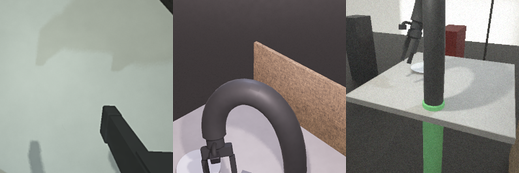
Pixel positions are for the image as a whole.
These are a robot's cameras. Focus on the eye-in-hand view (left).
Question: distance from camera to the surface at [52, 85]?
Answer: 254 mm

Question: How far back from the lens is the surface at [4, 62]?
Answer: 254 mm

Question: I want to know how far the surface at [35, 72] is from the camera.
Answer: 255 mm

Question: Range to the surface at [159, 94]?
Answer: 262 mm

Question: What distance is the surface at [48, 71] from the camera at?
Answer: 256 mm

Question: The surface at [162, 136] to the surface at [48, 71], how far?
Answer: 149 mm

